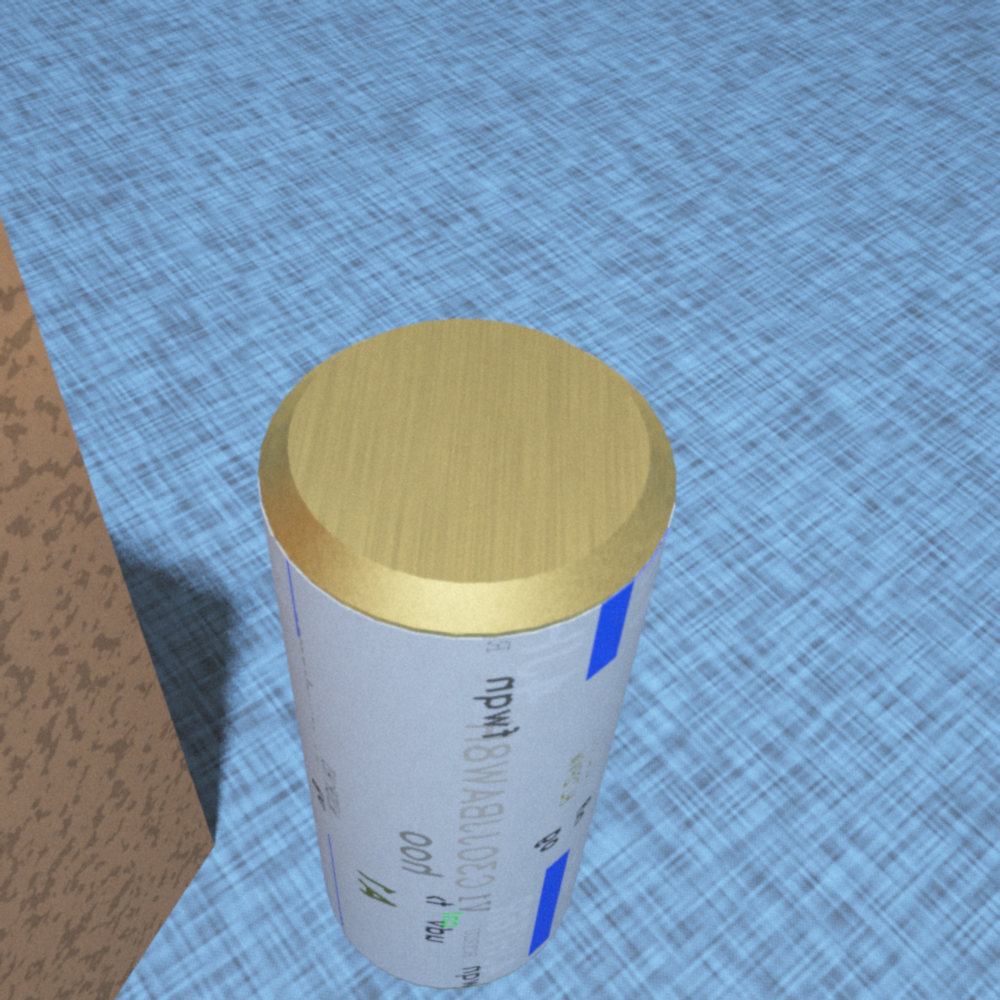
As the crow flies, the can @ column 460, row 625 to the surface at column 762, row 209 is 31.8 cm.
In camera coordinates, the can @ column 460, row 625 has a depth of 12.7 cm.
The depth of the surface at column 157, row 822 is 21.2 cm.
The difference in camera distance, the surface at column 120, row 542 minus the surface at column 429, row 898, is 10.7 cm.
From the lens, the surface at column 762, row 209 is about 40.5 cm away.
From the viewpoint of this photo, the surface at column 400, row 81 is 44.9 cm away.
